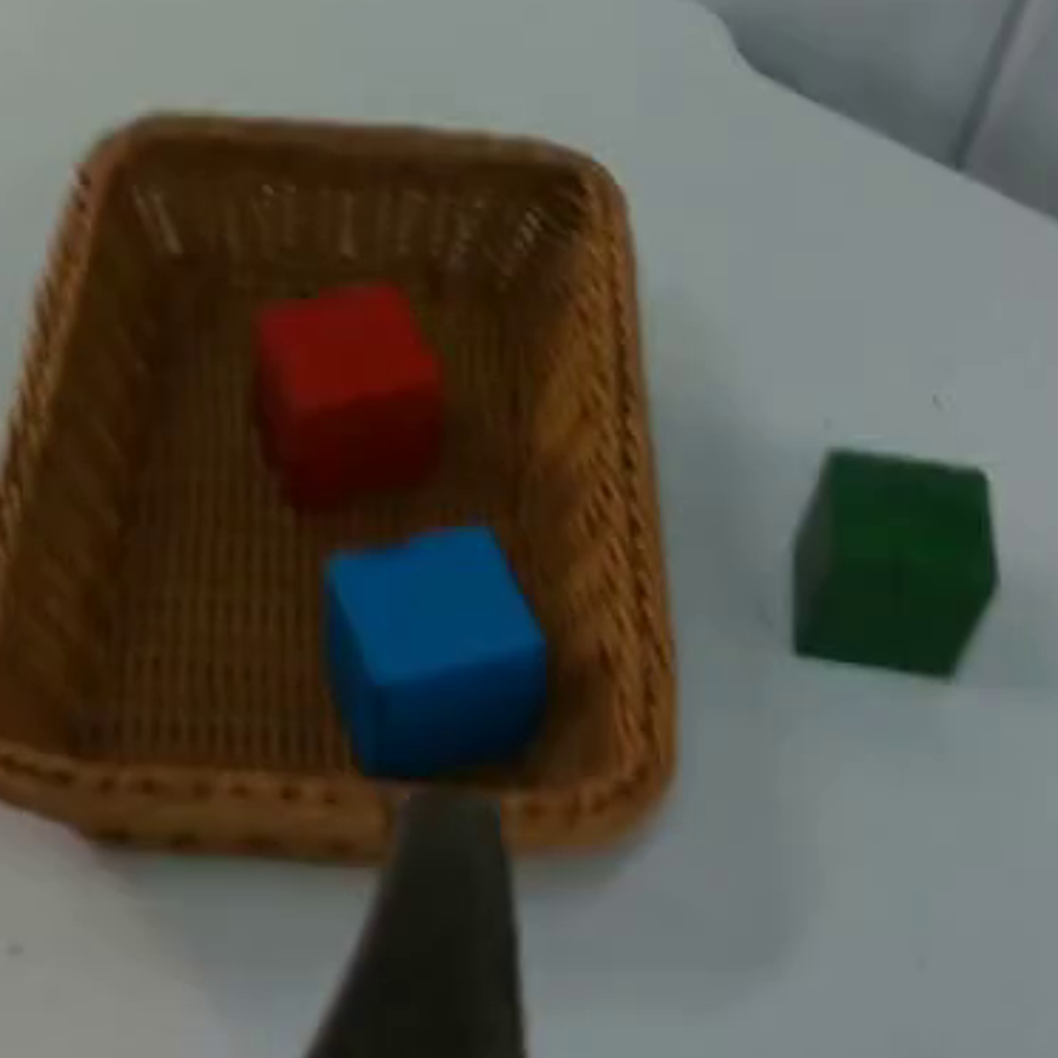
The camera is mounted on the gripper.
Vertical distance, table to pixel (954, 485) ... 5cm
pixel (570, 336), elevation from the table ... 4cm
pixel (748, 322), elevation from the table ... 0cm
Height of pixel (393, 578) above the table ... 6cm
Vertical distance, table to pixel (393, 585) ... 6cm
